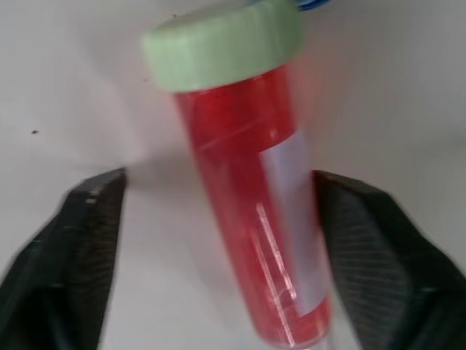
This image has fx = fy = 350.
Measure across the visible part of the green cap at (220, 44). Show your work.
Real size ≈ 3.3 cm
Edges: (150, 67), (299, 19)
Size in pixels = √((299 - 150)² + (67 - 19)²) = 157 px
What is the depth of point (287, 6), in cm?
6.9
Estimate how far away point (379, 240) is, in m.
0.068
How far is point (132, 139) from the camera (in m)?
0.096
